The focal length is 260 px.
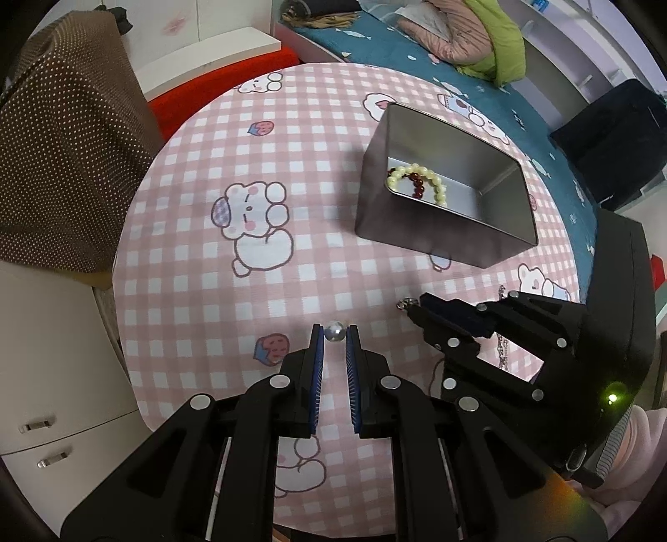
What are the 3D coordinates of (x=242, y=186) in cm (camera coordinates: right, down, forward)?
(-7.5, -6.7, 19.4)

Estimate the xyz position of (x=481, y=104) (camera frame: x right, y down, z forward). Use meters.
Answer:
(0.633, -0.701, 0.796)

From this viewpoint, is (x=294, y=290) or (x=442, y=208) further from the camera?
(x=294, y=290)

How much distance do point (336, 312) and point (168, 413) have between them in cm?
15.0

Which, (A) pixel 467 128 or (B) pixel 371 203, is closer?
(B) pixel 371 203

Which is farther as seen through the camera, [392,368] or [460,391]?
[392,368]

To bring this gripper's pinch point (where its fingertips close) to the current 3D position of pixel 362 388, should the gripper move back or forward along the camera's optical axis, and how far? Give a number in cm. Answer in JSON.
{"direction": "back", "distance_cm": 5.4}

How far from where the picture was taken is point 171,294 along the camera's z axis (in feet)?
0.527

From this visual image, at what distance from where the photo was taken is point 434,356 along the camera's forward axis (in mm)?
186

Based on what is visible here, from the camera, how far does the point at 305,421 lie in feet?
0.215

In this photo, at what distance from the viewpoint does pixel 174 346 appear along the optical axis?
151 mm

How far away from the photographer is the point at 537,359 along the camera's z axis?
205mm

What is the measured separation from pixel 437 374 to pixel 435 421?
137 millimetres

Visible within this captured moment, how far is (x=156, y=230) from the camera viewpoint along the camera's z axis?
0.170 meters

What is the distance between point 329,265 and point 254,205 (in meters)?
0.076

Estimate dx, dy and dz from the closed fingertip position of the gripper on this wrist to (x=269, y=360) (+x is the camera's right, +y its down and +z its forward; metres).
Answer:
(-0.044, 0.028, 0.033)

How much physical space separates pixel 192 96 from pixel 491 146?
98.7cm

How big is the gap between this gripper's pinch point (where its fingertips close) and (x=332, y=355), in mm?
49

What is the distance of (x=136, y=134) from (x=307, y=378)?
1.909ft

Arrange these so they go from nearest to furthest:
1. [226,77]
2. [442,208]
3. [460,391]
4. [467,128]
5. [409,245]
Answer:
[460,391] → [442,208] → [409,245] → [467,128] → [226,77]

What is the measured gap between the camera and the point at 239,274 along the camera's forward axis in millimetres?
175

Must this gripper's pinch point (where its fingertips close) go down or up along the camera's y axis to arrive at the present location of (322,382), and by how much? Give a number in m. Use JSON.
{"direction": "down", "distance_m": 0.044}

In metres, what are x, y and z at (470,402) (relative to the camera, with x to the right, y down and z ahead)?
(0.042, 0.041, 0.063)

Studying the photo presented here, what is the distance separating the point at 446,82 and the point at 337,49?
467mm

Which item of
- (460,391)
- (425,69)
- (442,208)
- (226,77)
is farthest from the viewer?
(425,69)

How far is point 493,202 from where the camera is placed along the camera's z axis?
0.730ft

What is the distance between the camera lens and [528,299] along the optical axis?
13.7cm
